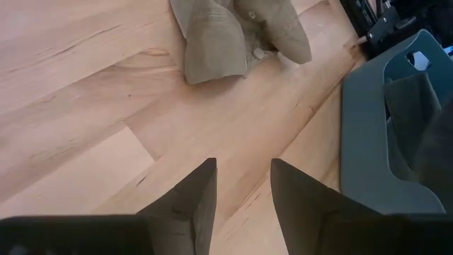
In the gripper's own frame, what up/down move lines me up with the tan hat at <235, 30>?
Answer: 6.7 cm up
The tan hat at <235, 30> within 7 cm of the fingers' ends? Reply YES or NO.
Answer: NO
